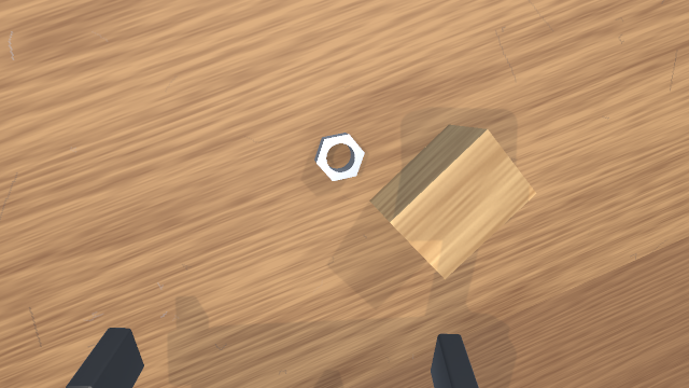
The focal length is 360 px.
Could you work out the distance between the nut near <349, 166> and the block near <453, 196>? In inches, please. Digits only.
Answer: 1.6
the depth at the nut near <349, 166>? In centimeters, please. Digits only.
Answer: 13.8
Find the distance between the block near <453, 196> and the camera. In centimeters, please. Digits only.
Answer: 12.3
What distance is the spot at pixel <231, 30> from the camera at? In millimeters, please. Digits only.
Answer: 125
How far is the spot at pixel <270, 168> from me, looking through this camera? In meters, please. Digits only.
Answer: 0.139
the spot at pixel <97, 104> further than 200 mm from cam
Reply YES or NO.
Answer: NO
